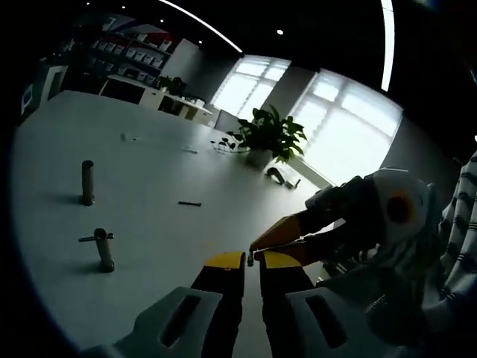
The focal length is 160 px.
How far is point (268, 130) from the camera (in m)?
0.83
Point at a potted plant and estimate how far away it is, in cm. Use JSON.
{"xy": [272, 137], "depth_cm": 83.4}
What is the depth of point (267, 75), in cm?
292.8
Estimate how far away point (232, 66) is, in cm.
347.2
